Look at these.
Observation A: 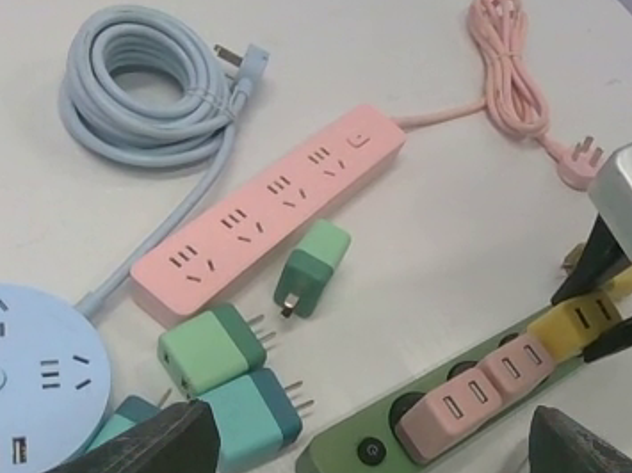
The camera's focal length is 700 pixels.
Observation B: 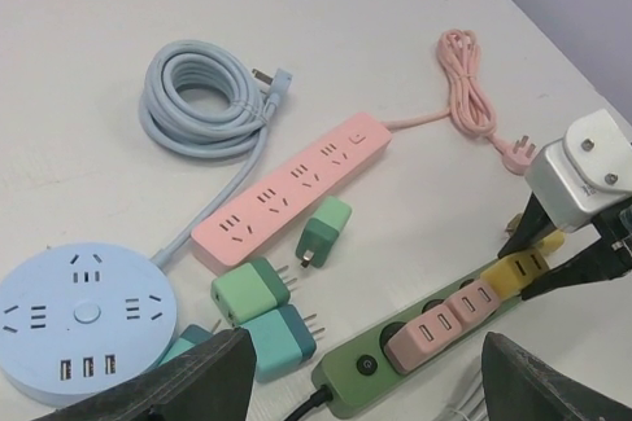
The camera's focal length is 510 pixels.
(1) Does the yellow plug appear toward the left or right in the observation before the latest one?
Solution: Right
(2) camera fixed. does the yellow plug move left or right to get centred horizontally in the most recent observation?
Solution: Left
